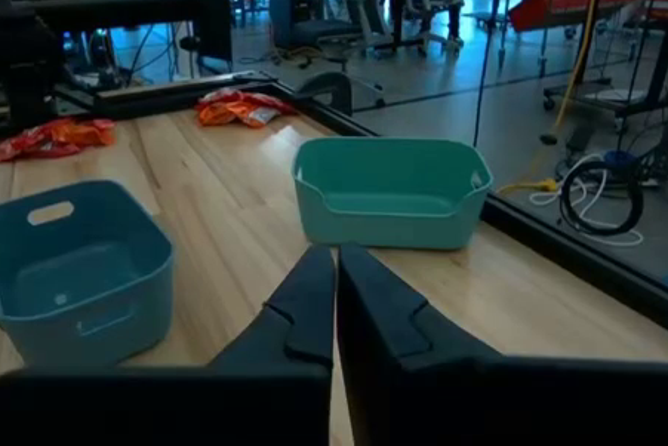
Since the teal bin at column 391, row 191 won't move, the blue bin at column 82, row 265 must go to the right in the image to meet it.
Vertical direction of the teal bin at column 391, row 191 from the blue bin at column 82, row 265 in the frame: up
